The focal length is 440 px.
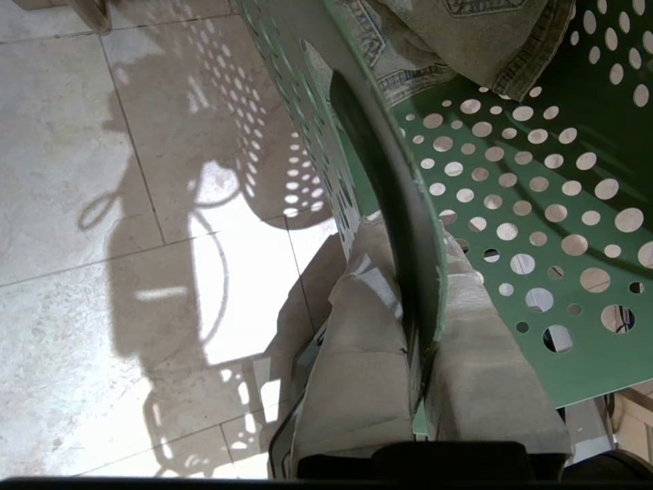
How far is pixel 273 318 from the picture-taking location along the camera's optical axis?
0.792 m

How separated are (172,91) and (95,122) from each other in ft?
0.406

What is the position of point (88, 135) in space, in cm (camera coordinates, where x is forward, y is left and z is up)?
(71.1, 36.4, 16.7)

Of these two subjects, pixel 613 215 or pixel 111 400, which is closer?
pixel 613 215

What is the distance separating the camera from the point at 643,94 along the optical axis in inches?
9.65

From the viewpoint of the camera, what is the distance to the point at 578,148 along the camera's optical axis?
291 mm

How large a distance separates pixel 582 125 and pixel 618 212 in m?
0.070

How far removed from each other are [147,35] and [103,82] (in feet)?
0.329

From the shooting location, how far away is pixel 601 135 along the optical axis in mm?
277

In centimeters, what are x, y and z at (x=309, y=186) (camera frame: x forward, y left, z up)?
(78.1, 2.9, 10.3)

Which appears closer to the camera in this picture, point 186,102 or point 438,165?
point 438,165

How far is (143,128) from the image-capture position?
72.4 centimetres

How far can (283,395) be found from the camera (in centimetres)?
80.9

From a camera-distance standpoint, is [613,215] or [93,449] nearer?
[613,215]

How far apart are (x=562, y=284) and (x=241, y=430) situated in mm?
695

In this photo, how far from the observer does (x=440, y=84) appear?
375 millimetres

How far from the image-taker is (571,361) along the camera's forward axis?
0.224m
